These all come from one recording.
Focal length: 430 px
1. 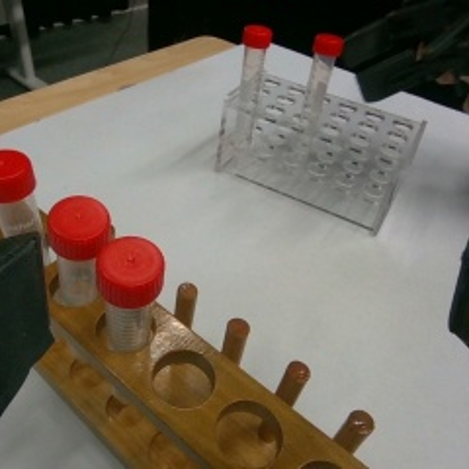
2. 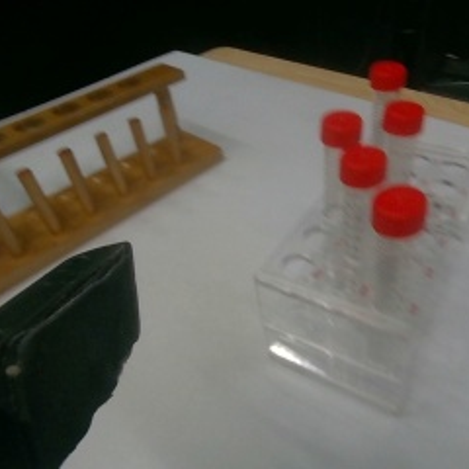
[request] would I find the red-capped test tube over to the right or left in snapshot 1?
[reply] left
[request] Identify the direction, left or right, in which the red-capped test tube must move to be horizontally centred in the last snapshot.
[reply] left
